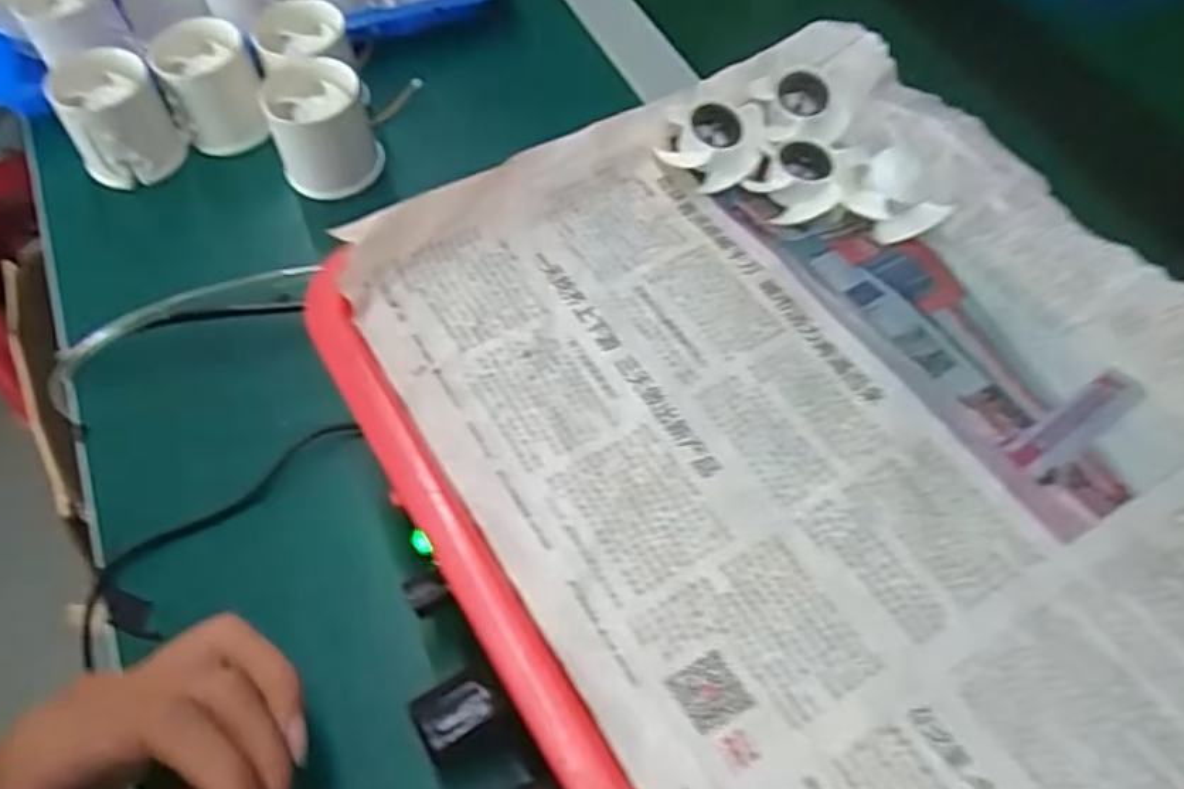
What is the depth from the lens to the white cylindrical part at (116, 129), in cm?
46.5
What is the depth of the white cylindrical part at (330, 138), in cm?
45.2
